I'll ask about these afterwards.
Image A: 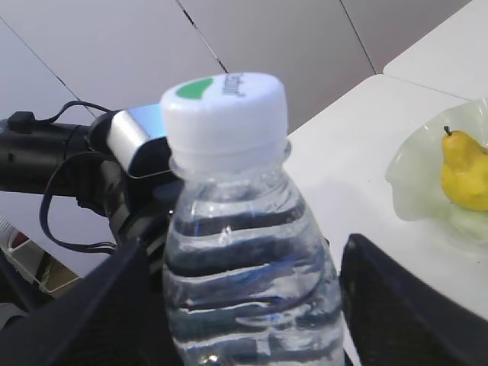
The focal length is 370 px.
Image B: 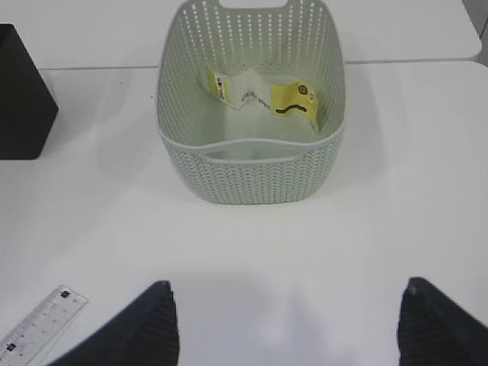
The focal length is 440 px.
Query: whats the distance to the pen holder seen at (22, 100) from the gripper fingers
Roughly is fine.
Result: approx 395 mm
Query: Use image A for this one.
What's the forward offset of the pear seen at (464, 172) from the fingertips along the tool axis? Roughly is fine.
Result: 259 mm.
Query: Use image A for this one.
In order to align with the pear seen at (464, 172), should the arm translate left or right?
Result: My answer: right.
